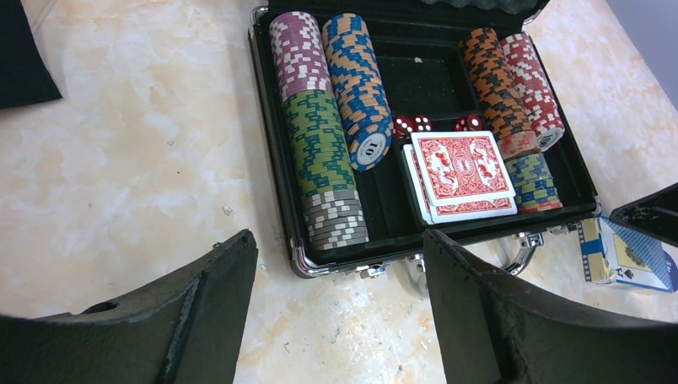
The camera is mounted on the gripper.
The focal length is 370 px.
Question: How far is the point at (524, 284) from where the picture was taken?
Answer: 3.6 inches

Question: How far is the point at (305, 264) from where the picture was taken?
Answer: 8.9 inches

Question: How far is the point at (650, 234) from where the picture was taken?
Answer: 11.8 inches

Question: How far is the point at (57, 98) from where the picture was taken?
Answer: 9.2 inches

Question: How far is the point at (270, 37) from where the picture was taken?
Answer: 10.9 inches

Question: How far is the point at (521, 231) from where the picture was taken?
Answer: 11.5 inches

